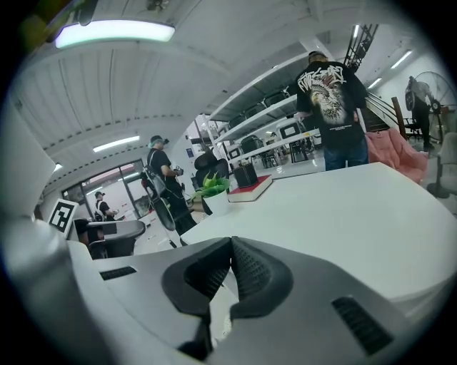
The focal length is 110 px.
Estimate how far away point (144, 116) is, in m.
2.00
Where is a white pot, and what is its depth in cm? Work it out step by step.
Location: (218, 203)
Edges: (209, 207), (228, 201)
Span in pixels = sqrt((228 - 209)^2 + (207 - 201)^2) = 20 px
True span ≈ 8.6 cm
Depth = focal length * true span / span in pixels = 110 * 8.6 / 20 = 47.3 cm
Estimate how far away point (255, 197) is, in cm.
49.6
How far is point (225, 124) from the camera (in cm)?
171.1
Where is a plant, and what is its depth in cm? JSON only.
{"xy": [215, 185], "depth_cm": 44.7}
